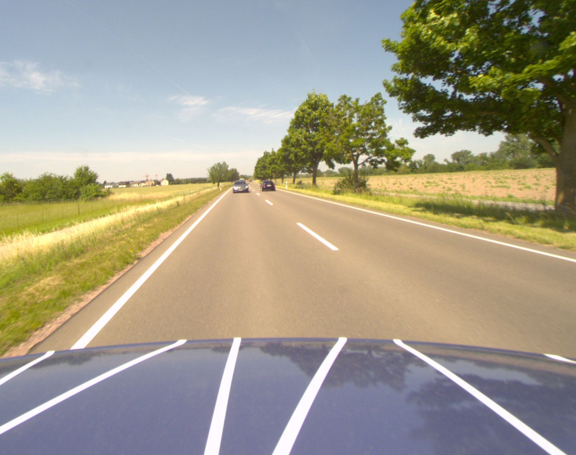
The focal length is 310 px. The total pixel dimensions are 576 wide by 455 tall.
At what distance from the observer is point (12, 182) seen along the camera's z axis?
41.6 m

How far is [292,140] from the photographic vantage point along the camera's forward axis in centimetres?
3672

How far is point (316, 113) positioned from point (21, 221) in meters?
31.4

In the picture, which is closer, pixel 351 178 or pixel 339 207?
pixel 339 207

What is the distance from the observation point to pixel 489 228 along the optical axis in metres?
10.2

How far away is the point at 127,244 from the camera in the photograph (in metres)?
8.16

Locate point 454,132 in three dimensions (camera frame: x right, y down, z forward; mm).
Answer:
(6703, -3980, 13692)

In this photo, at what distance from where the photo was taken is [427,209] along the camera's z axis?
14.8 meters

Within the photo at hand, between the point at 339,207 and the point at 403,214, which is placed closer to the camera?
the point at 403,214

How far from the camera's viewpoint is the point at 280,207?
1769cm

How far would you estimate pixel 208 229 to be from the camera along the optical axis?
1049 cm

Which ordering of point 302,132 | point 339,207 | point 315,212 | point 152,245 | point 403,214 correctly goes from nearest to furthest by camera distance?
point 152,245 → point 403,214 → point 315,212 → point 339,207 → point 302,132

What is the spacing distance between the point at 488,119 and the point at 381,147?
15.4m

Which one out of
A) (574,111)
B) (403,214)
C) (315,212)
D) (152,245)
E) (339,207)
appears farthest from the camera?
(339,207)

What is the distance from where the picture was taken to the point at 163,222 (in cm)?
1191

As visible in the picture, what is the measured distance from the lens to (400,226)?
10.8 meters

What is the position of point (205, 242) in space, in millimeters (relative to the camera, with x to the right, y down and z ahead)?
(-2268, 396, 8318)

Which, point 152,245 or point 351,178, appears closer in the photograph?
point 152,245

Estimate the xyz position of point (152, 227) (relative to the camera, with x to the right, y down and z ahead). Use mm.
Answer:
(-5005, 27, 10853)

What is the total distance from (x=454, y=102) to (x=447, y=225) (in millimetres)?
4114

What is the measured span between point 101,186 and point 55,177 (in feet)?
22.0

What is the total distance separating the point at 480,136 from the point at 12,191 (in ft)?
188

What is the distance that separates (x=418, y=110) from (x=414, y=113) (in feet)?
0.98
